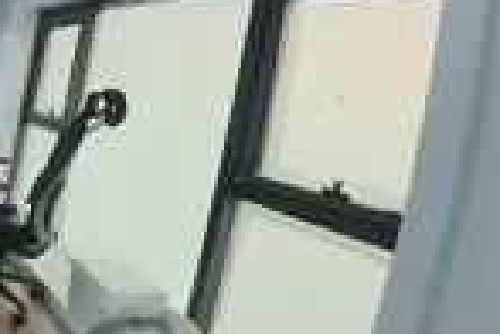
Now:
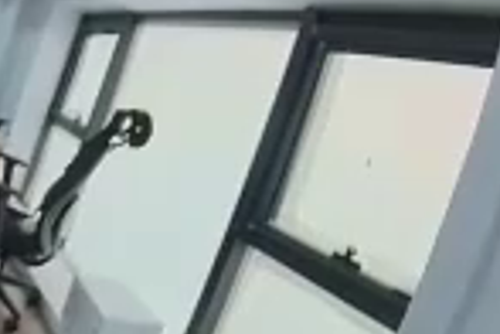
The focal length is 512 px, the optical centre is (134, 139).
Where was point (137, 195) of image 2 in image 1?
[123, 176]
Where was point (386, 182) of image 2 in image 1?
[360, 112]
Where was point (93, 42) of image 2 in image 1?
[56, 36]
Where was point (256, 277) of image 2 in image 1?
[251, 228]
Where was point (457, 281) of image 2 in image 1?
[442, 194]
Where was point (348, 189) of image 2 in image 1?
[325, 125]
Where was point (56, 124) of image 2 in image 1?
[31, 121]
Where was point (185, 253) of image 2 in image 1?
[177, 222]
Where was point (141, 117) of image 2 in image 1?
[114, 95]
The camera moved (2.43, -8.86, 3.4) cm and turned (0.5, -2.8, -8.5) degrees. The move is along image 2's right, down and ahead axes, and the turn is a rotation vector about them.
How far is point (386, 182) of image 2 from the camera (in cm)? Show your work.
In image 1: (360, 112)
Lens distortion: too large to triangulate
Depth ≈ 156.1 cm
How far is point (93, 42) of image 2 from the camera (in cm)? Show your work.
In image 1: (56, 36)
Lens distortion: small
Without the rotation = (56, 36) rotated by (-0.5, 2.8, 8.5) degrees = (97, 33)
Shift in y = 33 - 42 = -9 px, too small to triangulate
Depth ≈ 399.0 cm
